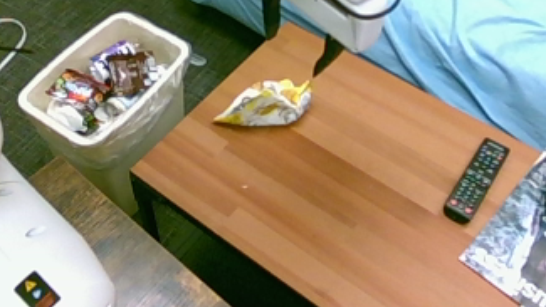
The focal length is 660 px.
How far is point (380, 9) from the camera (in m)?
0.75
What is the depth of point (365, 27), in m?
0.74
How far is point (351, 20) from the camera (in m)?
0.76
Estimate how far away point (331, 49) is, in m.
0.82
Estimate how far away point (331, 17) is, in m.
0.78
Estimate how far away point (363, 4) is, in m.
0.73
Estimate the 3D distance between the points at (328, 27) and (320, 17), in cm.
1.6
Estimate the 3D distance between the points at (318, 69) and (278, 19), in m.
0.09
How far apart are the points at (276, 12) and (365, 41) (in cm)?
15.4
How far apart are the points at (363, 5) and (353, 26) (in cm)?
3.6
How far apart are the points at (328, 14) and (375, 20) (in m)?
0.06
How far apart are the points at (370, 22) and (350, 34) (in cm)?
3.3
